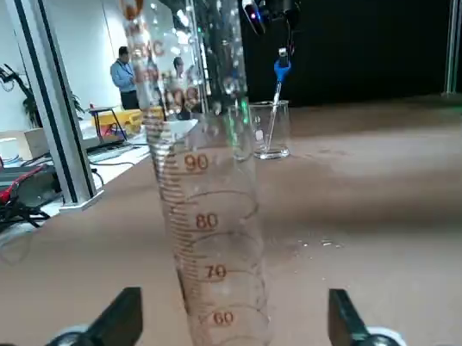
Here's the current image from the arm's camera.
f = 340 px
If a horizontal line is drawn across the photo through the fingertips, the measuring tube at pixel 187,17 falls above it.
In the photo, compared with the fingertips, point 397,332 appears lower.
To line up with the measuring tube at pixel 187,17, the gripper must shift left.
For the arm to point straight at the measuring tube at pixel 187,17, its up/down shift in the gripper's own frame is 4.2 inches up.
